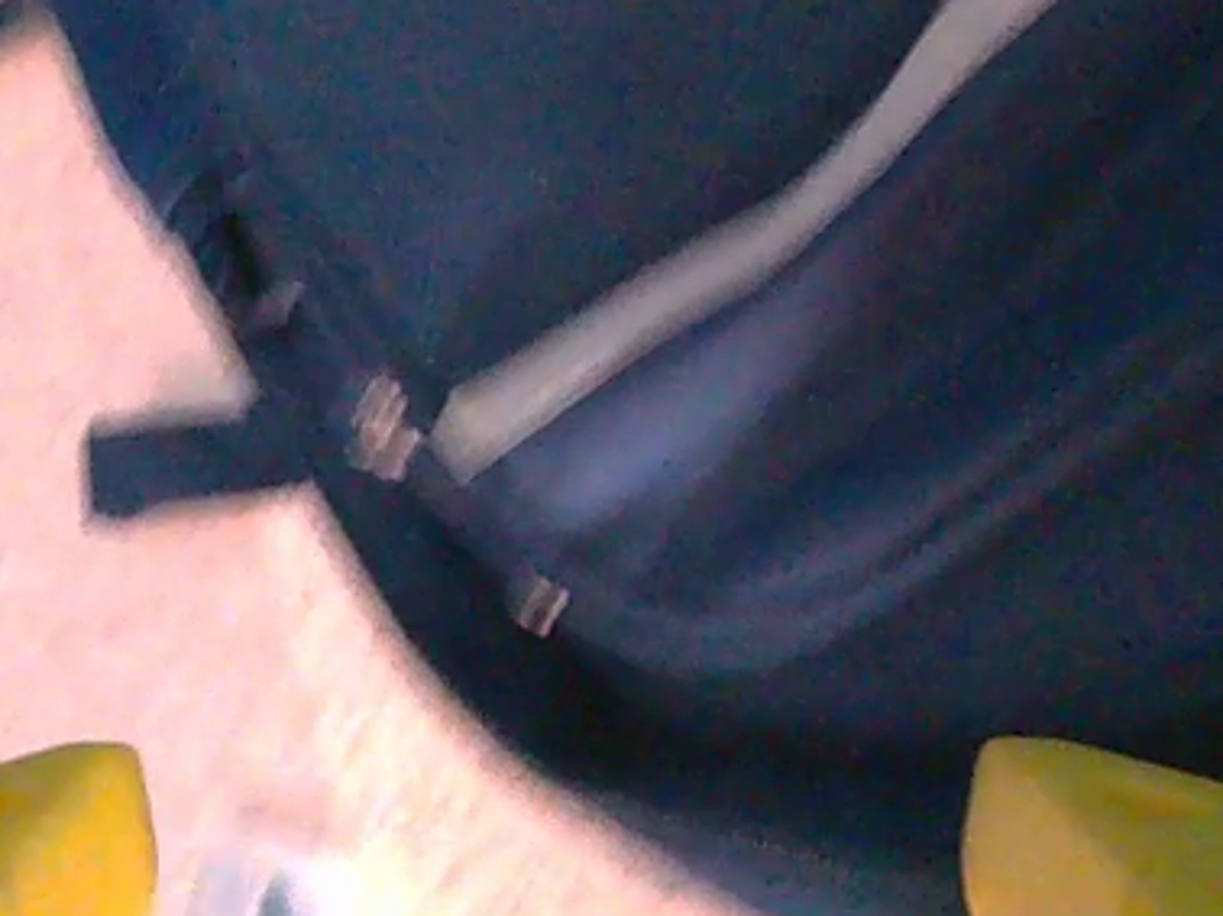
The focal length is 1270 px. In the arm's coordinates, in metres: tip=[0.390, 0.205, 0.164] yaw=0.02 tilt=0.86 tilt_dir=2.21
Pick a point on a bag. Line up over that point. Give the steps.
Bag: pixel (839, 98)
Going straight down, the gripper lands at: (934, 714)
Gap right in the image ≈ 0.002 m
Gap up in the image ≈ 0.076 m
Image right, in the arm's axes = (cos(yaw), sin(yaw)) = (cos(0.02), sin(0.02)) = (1.000, 0.020)
Image up, in the arm's axes = (-sin(yaw), cos(yaw)) = (-0.020, 1.000)
Move = gap right × image right + gap up × image up = 0.002 × (1.000, 0.020) + 0.076 × (-0.020, 1.000) = (0.000, 0.076) m
Goal = tip + move = (0.390, 0.205) + (0.000, 0.076) = (0.390, 0.281) m
Length of the move = √(0.000² + 0.076²) = 0.076 m
Lined up already (within 0.02 m)? 0.076 ≥ 0.02, so no
